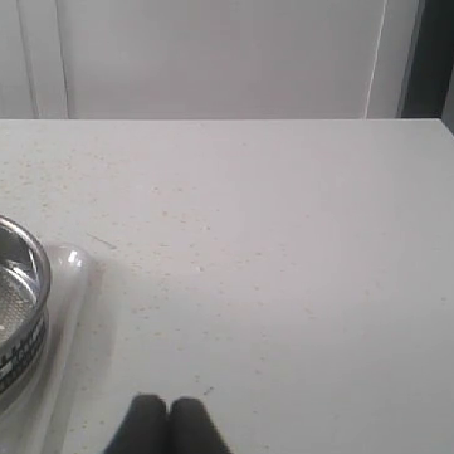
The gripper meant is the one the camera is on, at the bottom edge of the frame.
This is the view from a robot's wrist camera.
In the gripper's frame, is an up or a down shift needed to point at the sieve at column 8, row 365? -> down
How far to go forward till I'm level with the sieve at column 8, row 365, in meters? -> 0.201
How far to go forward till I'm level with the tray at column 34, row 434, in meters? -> 0.187
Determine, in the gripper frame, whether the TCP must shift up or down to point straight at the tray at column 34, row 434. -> down
